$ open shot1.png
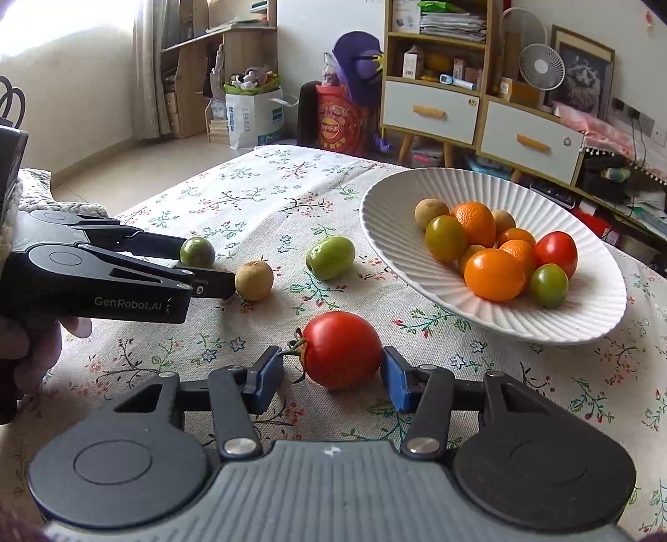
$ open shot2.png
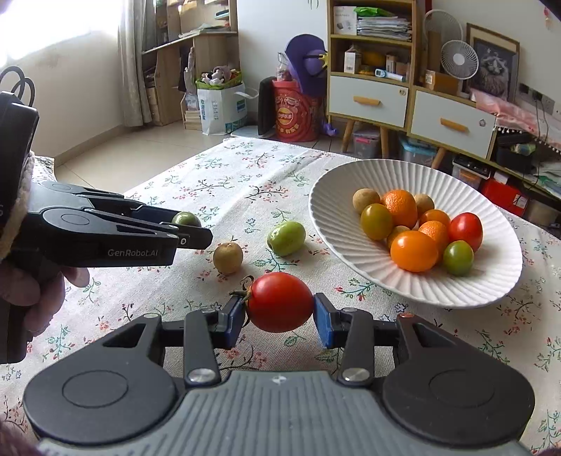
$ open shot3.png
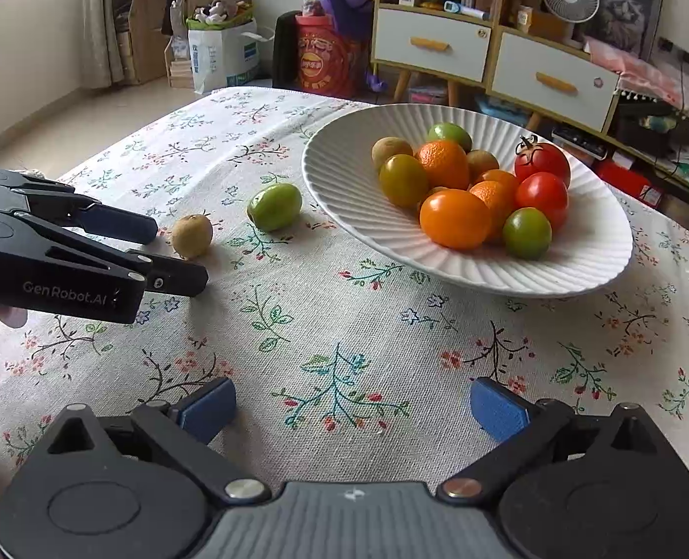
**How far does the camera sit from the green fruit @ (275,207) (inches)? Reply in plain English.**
8.4 inches, roughly.

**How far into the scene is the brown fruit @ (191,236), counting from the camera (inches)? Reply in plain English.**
I'd estimate 7.7 inches.

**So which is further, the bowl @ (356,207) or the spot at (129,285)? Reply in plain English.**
The bowl @ (356,207) is further.

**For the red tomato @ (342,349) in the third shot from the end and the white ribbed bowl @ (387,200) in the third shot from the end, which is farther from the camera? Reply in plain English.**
The white ribbed bowl.

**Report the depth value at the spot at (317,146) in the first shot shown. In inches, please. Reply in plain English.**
Estimated at 53.3 inches.

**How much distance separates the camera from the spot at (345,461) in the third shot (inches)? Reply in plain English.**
Close to 5.1 inches.

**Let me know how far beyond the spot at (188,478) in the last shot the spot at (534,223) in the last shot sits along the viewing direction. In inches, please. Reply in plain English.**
Around 4.6 inches deeper.

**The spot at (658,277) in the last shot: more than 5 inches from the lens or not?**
Yes

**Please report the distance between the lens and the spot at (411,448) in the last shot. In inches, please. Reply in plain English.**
The camera is 5.3 inches from the spot at (411,448) in the last shot.

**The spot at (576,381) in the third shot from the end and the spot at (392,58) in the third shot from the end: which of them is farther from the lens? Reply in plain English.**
That's the spot at (392,58) in the third shot from the end.

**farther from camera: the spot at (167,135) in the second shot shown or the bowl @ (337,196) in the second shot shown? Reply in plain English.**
The spot at (167,135) in the second shot shown is more distant.

